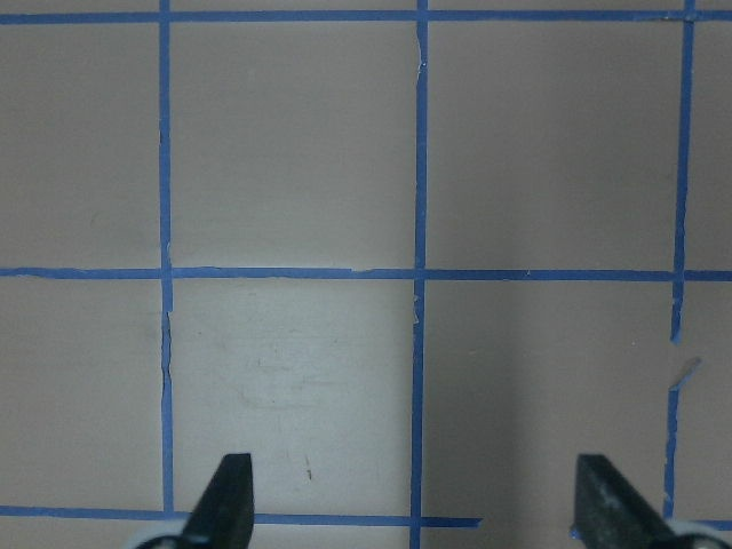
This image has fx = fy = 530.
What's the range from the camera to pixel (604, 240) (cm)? Roughly 49.8 centimeters from the viewpoint.
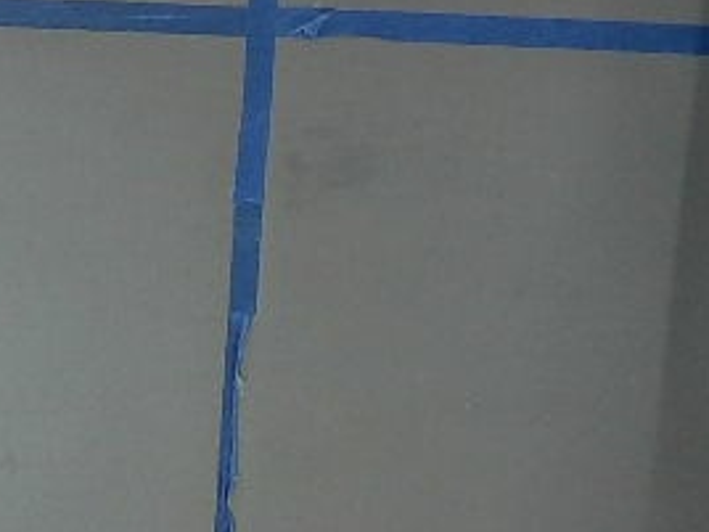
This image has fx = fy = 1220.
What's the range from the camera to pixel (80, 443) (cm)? Roughly 44.0 centimeters from the viewpoint.
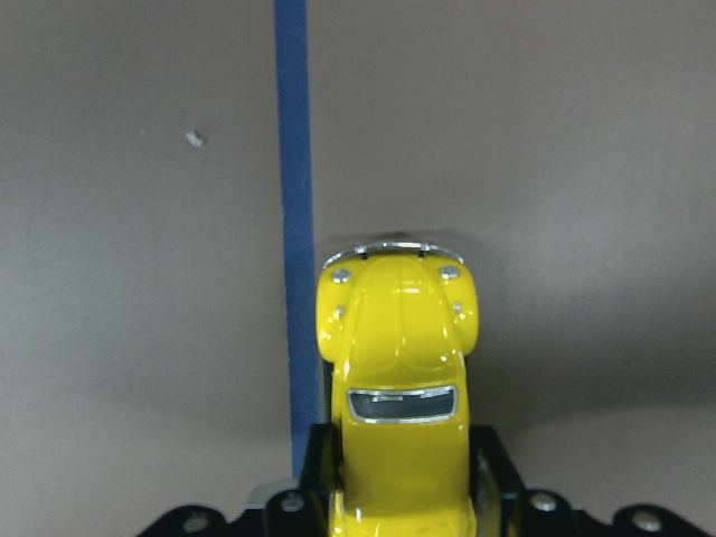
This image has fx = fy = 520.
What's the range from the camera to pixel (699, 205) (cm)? Roughly 17.3 centimeters from the viewpoint.
